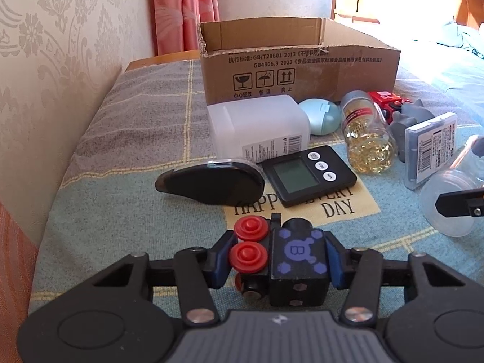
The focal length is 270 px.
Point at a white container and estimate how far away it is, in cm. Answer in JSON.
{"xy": [257, 125], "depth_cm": 21.9}
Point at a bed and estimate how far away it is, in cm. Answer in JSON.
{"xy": [481, 82], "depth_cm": 82.5}
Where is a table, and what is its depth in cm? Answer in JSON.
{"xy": [138, 183], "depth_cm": 21.6}
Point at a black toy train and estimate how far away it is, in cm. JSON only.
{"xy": [295, 259], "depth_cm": 12.3}
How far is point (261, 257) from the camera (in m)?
0.12
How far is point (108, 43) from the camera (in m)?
0.38
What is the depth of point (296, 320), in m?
0.06
